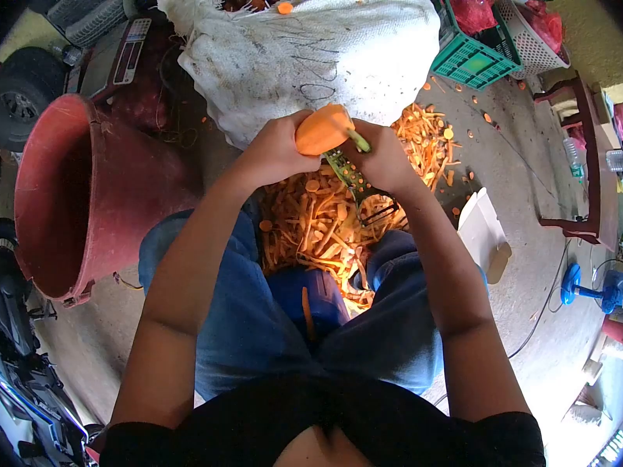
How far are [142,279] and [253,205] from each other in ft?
1.55

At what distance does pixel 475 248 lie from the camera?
775mm

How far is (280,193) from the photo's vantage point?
2.501 feet

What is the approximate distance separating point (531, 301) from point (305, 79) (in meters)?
1.44

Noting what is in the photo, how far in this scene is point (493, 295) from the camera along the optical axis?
0.85 meters

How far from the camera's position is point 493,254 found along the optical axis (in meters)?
0.80

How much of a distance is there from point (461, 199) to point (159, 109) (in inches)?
46.91

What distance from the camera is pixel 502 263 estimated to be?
76.7cm

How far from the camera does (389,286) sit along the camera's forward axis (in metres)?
0.41

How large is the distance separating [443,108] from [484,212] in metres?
0.46

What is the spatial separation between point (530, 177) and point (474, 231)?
0.54 m

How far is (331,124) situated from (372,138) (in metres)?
0.05

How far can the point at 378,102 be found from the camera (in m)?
0.39

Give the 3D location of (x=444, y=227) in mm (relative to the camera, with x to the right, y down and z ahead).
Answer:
(153, -7, 248)

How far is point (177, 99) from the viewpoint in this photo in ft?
2.31

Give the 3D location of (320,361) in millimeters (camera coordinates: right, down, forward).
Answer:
(16, 233, 394)

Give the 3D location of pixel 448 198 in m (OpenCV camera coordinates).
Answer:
(0.521, -0.135, 0.802)

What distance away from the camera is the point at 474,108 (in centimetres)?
76.9
